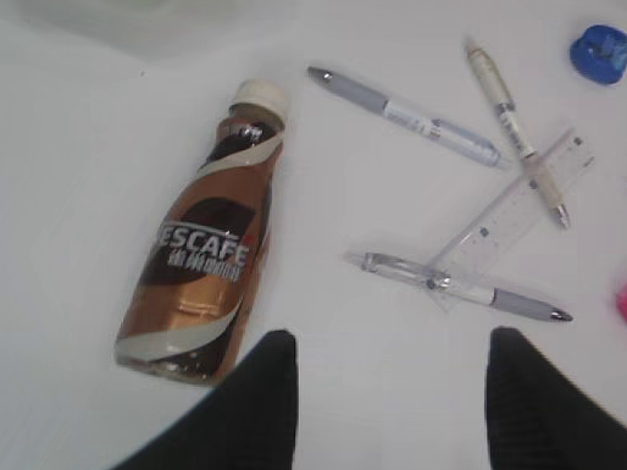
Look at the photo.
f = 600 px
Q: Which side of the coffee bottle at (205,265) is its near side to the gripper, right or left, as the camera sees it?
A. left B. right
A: B
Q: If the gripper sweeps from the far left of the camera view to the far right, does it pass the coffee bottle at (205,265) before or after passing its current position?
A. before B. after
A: A
